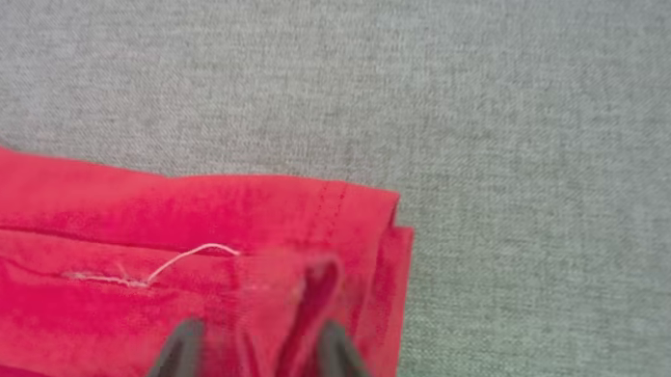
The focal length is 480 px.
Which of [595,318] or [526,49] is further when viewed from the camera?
[526,49]

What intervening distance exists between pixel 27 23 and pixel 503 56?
0.152 metres

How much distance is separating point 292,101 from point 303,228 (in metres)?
0.045

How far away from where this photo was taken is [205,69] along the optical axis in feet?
0.478

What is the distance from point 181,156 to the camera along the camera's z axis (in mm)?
133

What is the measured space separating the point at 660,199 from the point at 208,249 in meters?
0.114

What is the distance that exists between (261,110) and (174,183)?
0.036 metres

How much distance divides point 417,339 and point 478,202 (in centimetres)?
3.9

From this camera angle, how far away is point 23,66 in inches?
5.74

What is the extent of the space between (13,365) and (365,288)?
0.087 m

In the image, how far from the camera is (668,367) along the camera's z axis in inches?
4.63

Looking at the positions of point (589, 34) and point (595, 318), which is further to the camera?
point (589, 34)

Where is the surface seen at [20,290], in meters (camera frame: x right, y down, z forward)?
(-0.079, 0.025, 0.108)

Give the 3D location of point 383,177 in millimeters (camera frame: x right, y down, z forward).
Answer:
(12, -2, 133)

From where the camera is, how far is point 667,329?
0.121m

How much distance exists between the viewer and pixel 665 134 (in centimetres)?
14.3

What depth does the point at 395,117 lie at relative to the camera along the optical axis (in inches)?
5.56

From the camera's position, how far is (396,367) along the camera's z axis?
11.1 cm

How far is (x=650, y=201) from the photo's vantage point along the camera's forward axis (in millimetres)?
134

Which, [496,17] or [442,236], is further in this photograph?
[496,17]

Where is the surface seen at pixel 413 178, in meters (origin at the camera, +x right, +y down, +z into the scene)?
(0.020, -0.002, 0.134)
